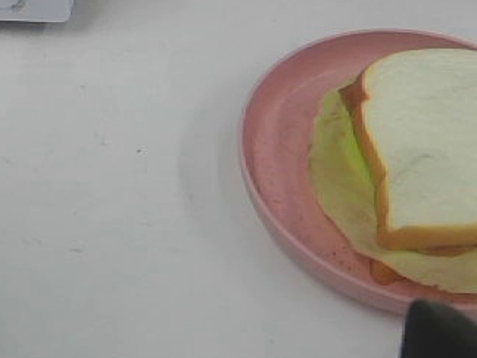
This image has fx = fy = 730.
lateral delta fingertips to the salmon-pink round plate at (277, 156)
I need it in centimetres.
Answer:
right 5.8
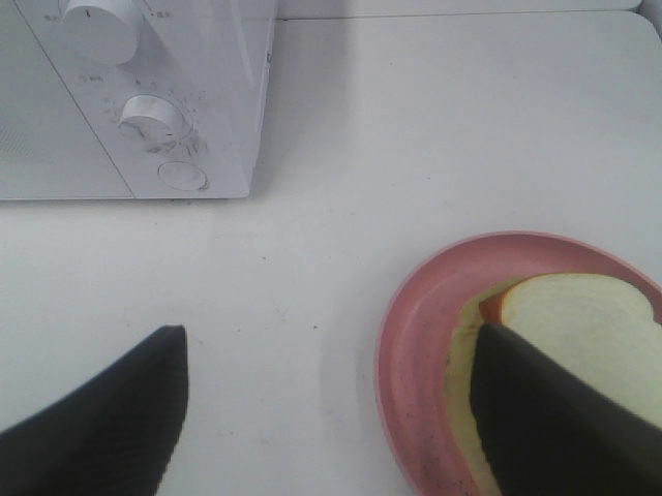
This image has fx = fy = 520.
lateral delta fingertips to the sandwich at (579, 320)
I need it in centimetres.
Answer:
right 15.1
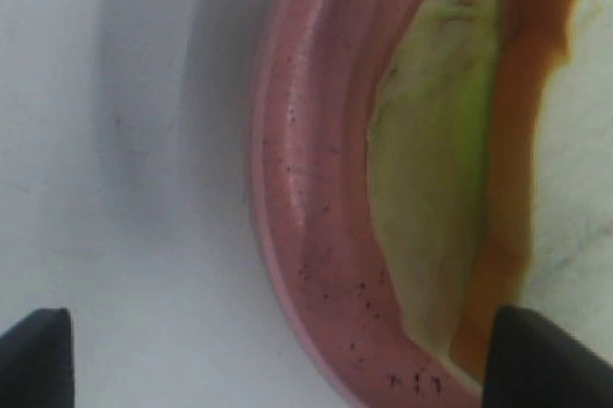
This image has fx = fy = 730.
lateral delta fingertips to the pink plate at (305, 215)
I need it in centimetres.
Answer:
right 0.9
